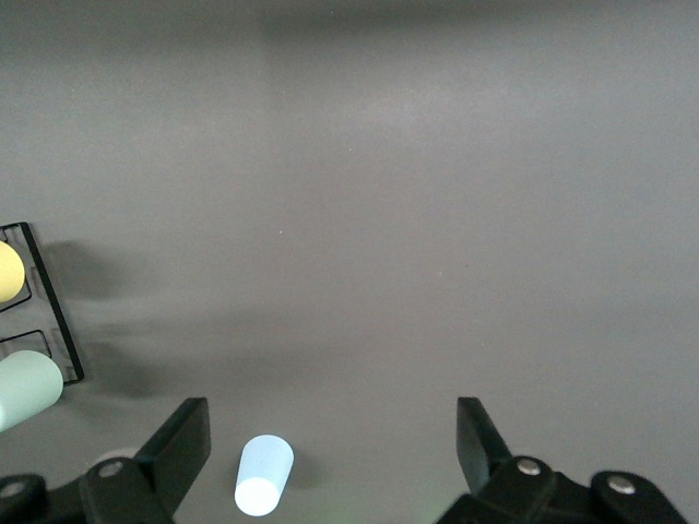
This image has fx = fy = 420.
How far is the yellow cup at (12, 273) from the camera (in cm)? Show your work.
True span ≈ 5.6 cm
Endpoints: (12, 248), (12, 297)
Span in the image = 297 − 248 = 49 px
Distance from the camera = focal length × true span ÷ span in the image = 420 × 5.6 ÷ 49 = 48.0 cm
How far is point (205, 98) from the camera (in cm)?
51.9
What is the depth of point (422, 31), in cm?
51.2
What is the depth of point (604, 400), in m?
0.62
